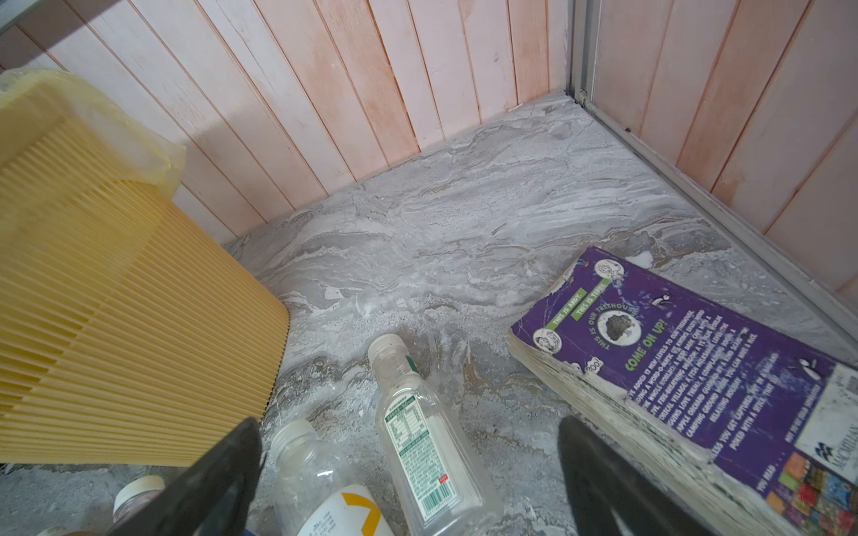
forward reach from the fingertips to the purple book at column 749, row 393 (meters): 0.07
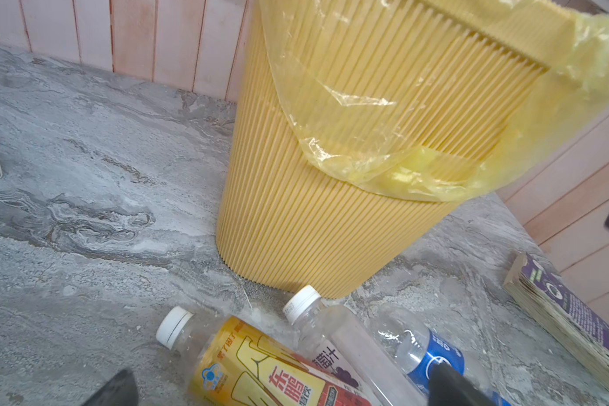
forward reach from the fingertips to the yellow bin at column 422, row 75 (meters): 0.11
